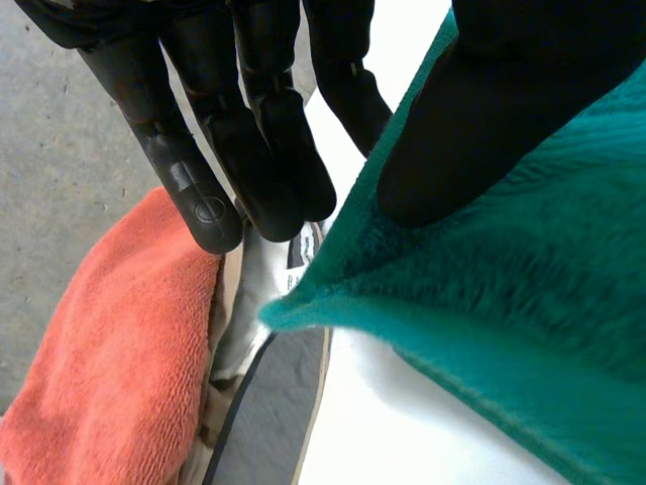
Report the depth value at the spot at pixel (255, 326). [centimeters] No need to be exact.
Close to 27 cm.

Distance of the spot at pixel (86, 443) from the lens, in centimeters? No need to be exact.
About 20 cm from the camera.

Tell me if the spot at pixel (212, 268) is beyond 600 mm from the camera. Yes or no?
no

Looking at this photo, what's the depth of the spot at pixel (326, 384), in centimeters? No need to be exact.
22 cm.

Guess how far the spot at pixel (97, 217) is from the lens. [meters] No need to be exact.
About 0.51 m from the camera.

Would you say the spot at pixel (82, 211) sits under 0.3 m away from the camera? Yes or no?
no

